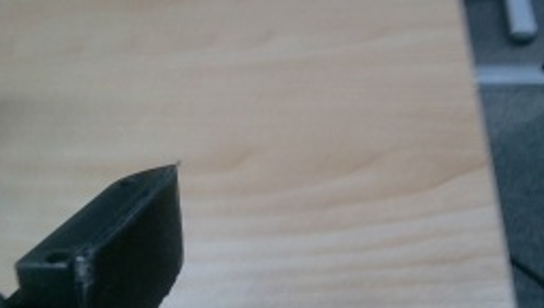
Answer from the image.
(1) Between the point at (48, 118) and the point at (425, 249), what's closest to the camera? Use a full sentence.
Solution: The point at (48, 118) and the point at (425, 249) differ in depth, and the closer of them is the point at (425, 249).
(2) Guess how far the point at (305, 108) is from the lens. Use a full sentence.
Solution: From the look of it, the point at (305, 108) is 214 millimetres from the camera.
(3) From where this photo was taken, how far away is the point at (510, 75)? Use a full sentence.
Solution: Along the camera's viewing axis, the point at (510, 75) is 1306 millimetres out.
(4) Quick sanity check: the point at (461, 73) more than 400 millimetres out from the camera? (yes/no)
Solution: No
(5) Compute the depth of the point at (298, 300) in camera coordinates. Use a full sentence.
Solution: Relative to the camera, the point at (298, 300) sits at a depth of 141 millimetres.
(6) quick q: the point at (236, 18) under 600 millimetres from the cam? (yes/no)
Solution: Yes
